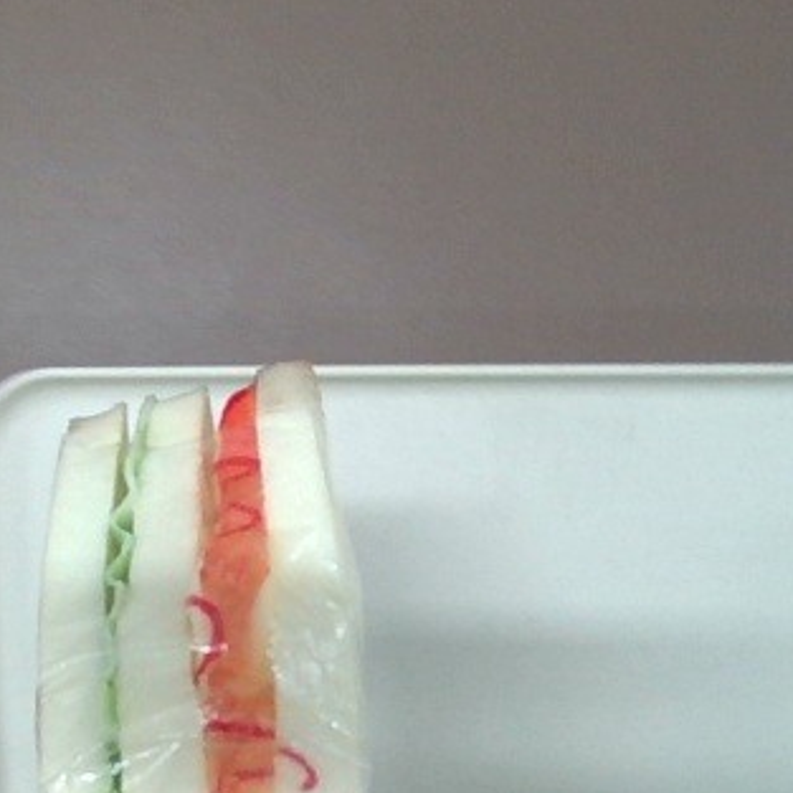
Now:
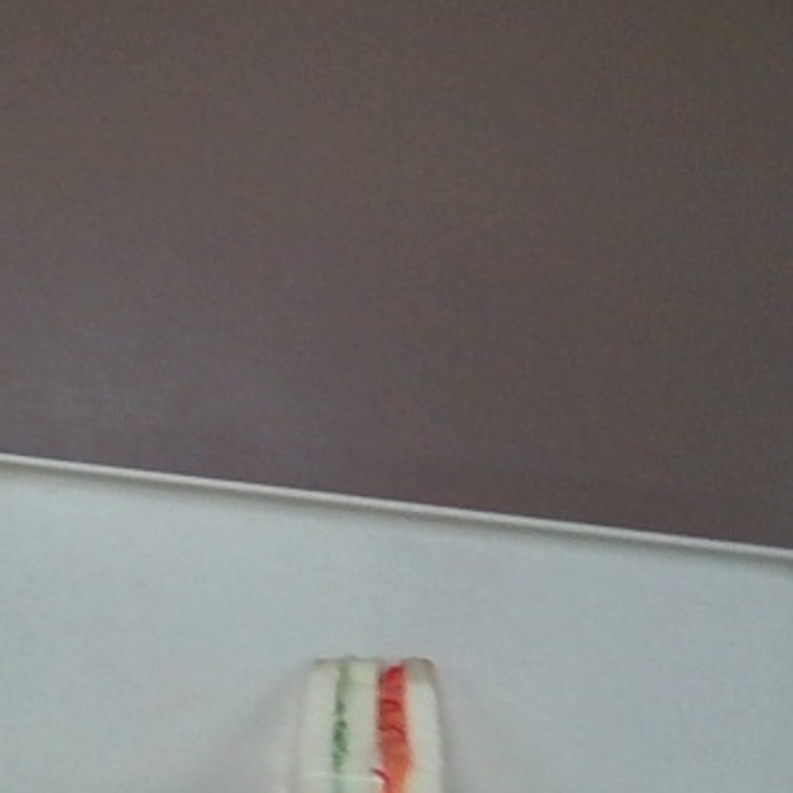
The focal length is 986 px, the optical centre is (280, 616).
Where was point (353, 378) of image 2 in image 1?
[449, 224]
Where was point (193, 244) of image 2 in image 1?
[240, 82]
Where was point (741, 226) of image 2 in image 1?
out of view
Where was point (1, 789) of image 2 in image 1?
hidden
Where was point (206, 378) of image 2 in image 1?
[277, 247]
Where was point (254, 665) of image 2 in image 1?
[373, 571]
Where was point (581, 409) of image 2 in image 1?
[718, 226]
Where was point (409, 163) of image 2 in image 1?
out of view
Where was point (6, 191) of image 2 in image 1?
[5, 43]
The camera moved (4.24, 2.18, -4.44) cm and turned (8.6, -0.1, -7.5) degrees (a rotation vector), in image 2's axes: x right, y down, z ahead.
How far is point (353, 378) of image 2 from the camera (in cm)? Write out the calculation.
Same point in image 1: (449, 224)
Lens distortion: small
Corrected for the turn = (449, 224) rotated by (-8.6, 0.1, 7.5) degrees = (481, 410)
Shift in x = 481 - 353 = 128 px
Pixels from centre = 481 - 280 = 201 px
Depth = (focal length · move right - pixels from centre · move ahead) / shift = (986 · 4.24 - 201 · (-4.44)) / 128 = (4180.64 - (-892.44)) / 128 = 5073.08 / 128 = 39.6 cm
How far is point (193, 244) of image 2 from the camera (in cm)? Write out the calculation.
Same point in image 1: (240, 82)
Lens distortion: small
Corrected for the turn = (240, 82) rotated by (-8.6, 0.1, 7.5) degrees = (300, 259)
Shift in x = 300 - 193 = 107 px
Pixels from centre = 300 - 280 = 20 px
Depth = (focal length · move right - pixels from centre · move ahead) / shift = (986 · 4.24 - 20 · (-4.44)) / 107 = (4180.64 - (-88.8)) / 107 = 4269.44 / 107 = 39.9 cm
